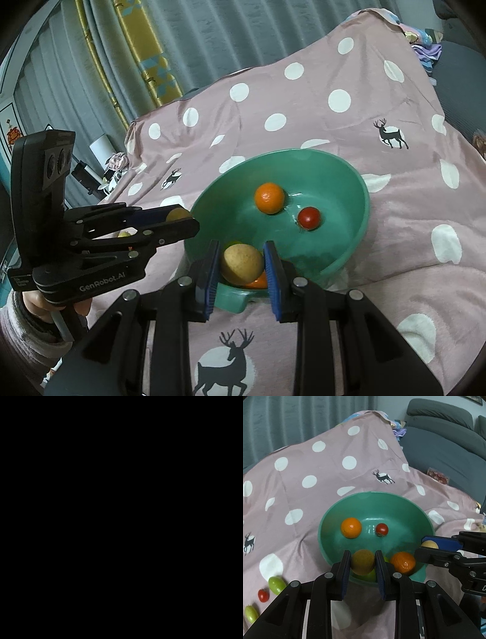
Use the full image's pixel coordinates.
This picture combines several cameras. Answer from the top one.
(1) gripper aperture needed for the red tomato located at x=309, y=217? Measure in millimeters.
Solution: 31 mm
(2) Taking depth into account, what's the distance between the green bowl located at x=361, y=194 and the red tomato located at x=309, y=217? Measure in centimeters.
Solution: 8.0 cm
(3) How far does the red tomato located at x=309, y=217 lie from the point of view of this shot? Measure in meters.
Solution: 0.223 m
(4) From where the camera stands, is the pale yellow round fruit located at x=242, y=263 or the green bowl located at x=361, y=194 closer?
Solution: the pale yellow round fruit
